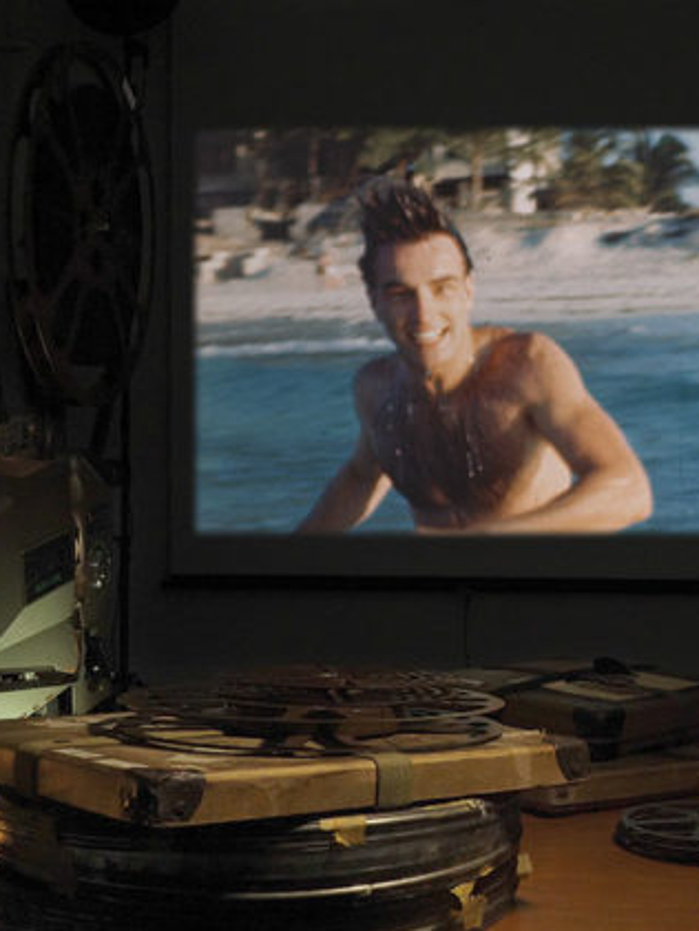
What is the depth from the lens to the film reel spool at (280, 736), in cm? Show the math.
Edges: (103, 736), (501, 738)
True size parallel to the image plane ~ 26.9 cm
Apparent size = sqrt((501 - 103)**2 + (738 - 736)**2) = 398 px
Focal length ~ 1570 px
Distance = focal length * true size / apparent size = 1570 * 26.9 / 398 = 106.1 cm
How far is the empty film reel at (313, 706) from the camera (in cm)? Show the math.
Edges: (125, 702), (503, 702)
True size parallel to the image plane ~ 27.0 cm
Apparent size = 503 - 125 = 378 px
Distance = focal length * true size / apparent size = 1570 * 27.0 / 378 = 112.1 cm
